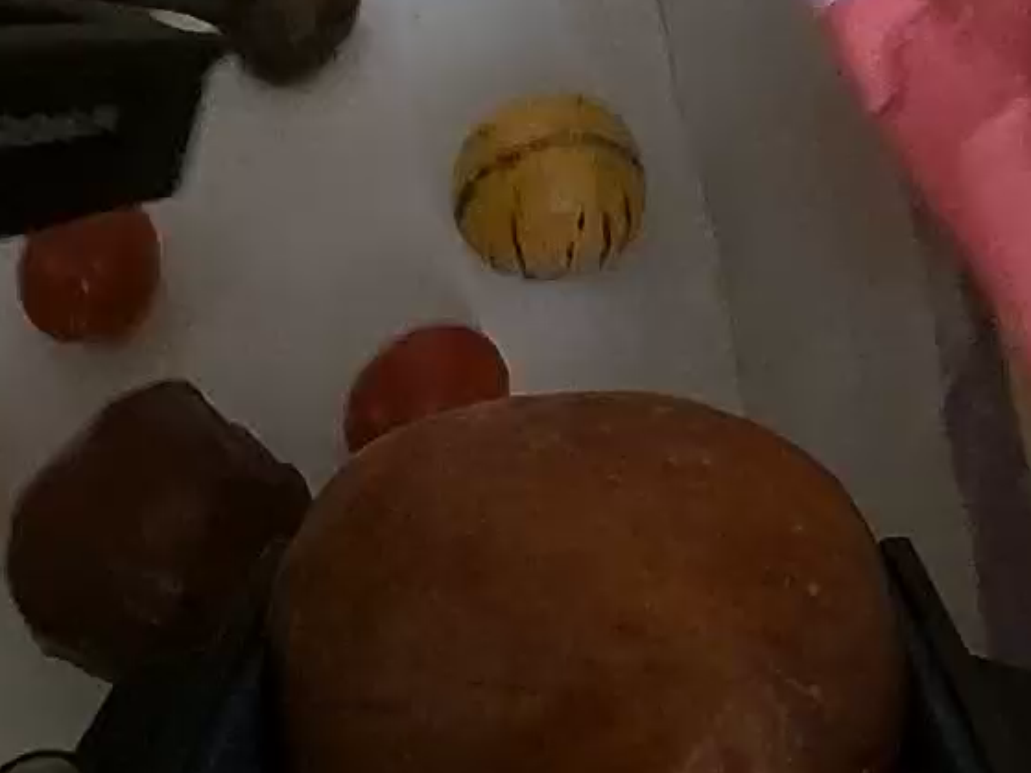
More than 0.078 m wide: is that true of the smooth yellow striped fruit @ (548, 181)? (Y/N) N
Between the smooth yellow striped fruit @ (548, 181) and the large reddish-brown fruit @ (589, 663), what's closest to the camera? That would be the large reddish-brown fruit.
how far is it the tomato @ (447, 364) to the large reddish-brown fruit @ (589, 663) I get 0.170 m.
